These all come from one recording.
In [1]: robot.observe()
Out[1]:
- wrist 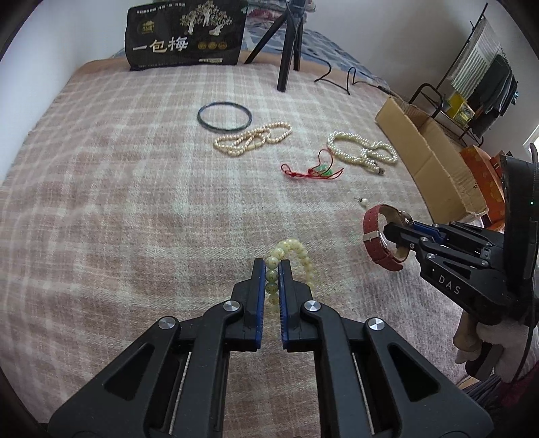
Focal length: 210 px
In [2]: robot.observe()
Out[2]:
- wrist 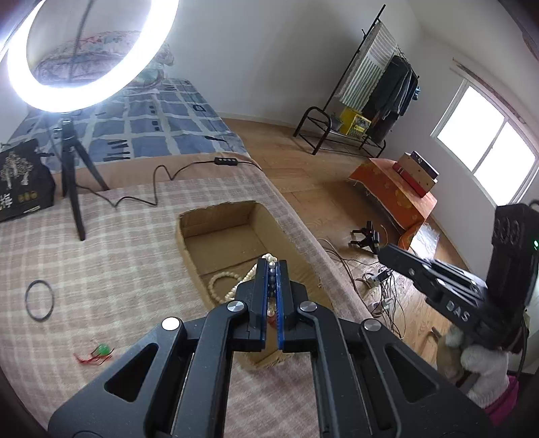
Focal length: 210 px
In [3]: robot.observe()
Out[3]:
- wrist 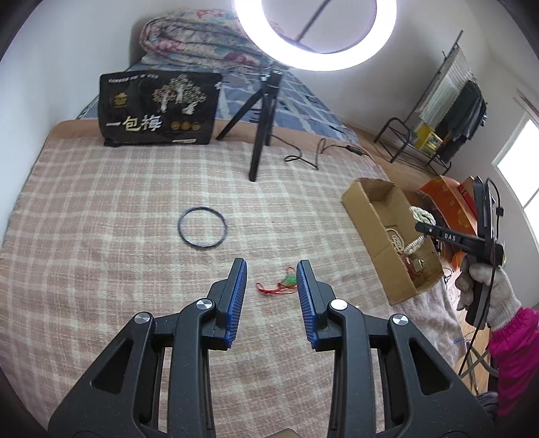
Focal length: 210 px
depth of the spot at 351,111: 1.764 meters
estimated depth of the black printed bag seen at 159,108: 0.298 meters
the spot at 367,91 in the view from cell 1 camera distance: 0.435 meters
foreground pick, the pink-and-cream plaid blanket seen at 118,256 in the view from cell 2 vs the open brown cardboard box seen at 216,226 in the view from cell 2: the pink-and-cream plaid blanket
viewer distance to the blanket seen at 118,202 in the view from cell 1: 0.152 meters
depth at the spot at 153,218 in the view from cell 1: 0.156 meters
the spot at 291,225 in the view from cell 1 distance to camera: 0.184 meters
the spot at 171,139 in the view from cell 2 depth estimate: 0.577 meters
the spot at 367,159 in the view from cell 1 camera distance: 0.257 meters
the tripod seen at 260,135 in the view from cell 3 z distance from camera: 0.350 meters
